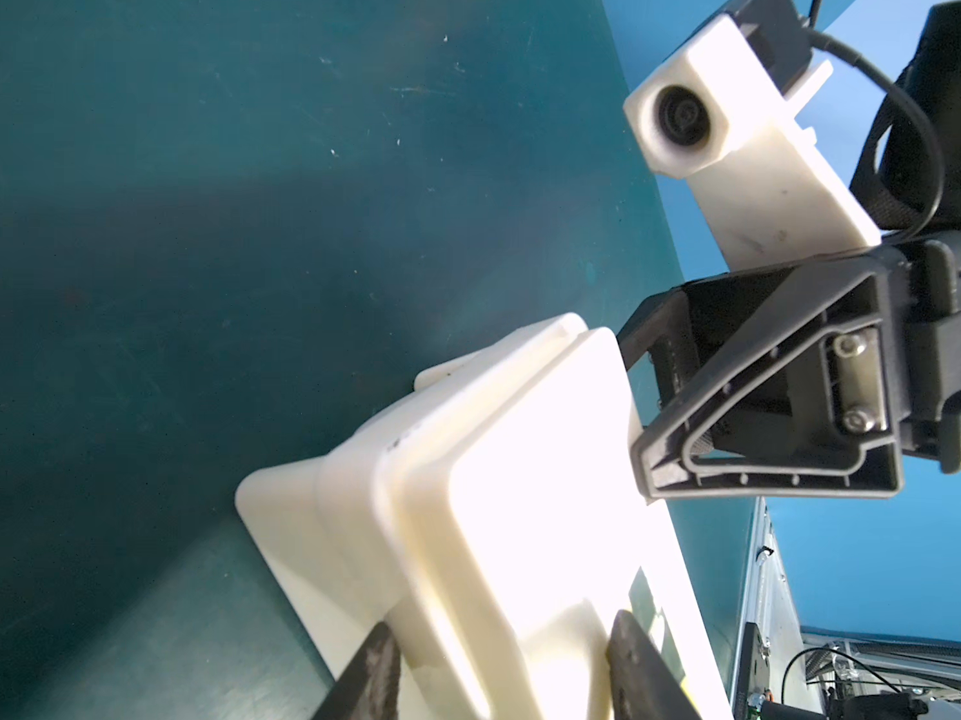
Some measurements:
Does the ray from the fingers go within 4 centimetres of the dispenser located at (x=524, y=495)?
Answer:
yes
